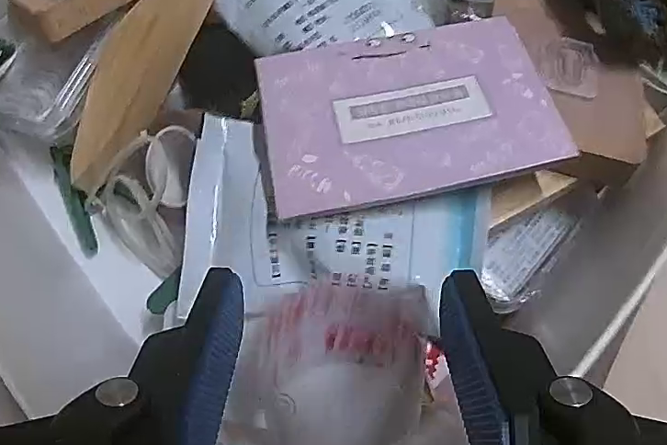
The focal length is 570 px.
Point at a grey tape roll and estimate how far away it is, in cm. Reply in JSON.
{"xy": [340, 363], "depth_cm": 16.2}
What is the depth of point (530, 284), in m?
0.189
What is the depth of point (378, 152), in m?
0.170
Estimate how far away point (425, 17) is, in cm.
21.9
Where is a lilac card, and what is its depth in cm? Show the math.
Pixel: (402, 115)
Edges: (266, 139), (548, 92)
Size in the image = √((548 − 266)² + (139 − 92)²) = 286 px
Real size ≈ 9.2 cm
Depth = focal length × real size ÷ size in the image = 570 × 9.2 ÷ 286 = 18.3 cm
